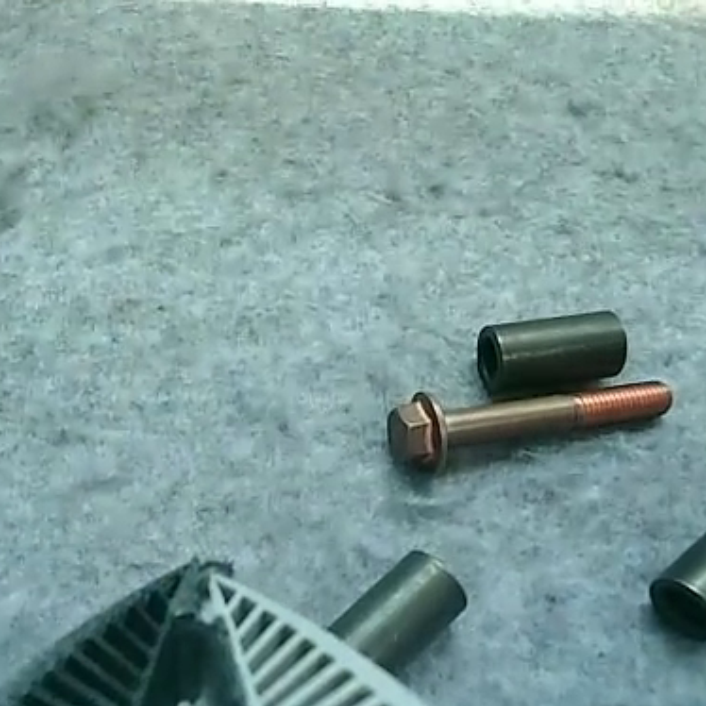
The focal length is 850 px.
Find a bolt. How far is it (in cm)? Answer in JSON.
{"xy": [525, 418], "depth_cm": 21.6}
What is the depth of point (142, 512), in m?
0.214
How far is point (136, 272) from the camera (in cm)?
24.8
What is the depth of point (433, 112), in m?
0.280
